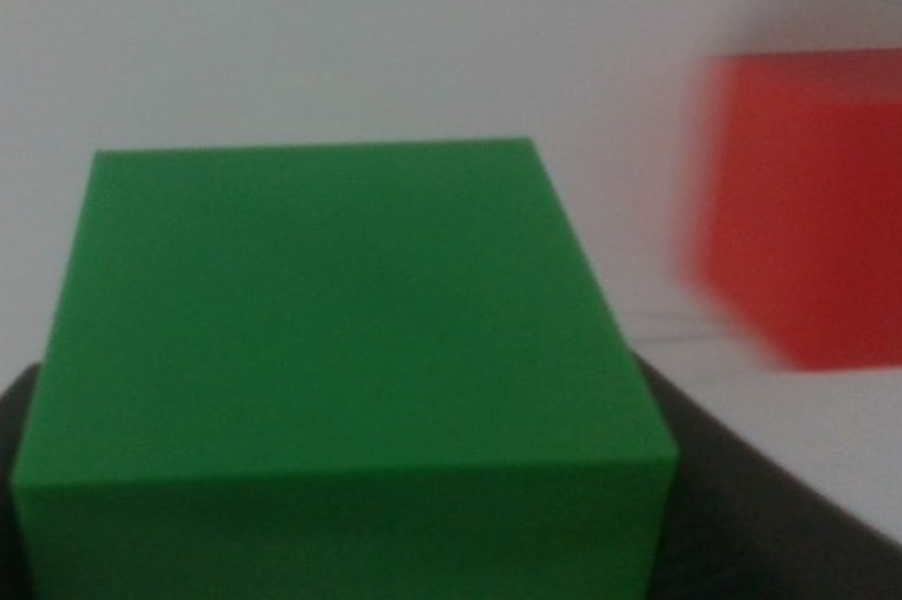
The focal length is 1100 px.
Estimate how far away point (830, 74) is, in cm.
20.3
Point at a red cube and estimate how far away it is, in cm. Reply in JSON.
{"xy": [891, 149], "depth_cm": 17.6}
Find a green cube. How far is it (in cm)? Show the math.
Position in the image: (344, 419)
Edges: (42, 369), (635, 369)
Size in the image = 635 - 42 = 593 px
Real size ≈ 5.4 cm
Depth = focal length * real size / size in the image = 1100 * 5.4 / 593 = 10.0 cm
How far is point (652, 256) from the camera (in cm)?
24.3
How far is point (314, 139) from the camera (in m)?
0.232
